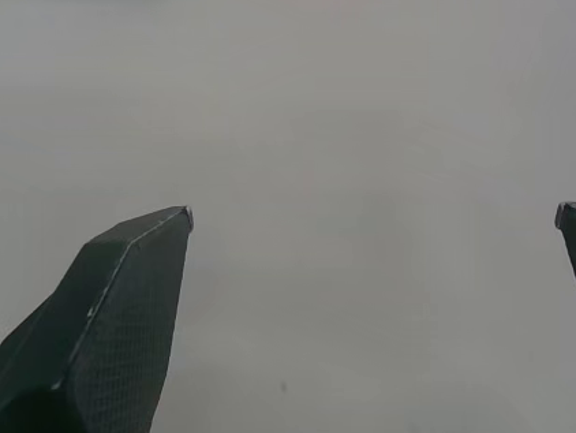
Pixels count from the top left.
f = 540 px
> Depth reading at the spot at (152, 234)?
0.081 m.
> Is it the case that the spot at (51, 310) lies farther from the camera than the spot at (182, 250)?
No.
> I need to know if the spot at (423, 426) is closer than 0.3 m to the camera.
Yes.
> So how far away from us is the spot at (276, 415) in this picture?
0.120 m.
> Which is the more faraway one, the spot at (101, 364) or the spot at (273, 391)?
The spot at (273, 391).
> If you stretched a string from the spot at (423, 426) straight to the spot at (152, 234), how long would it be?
0.073 m.
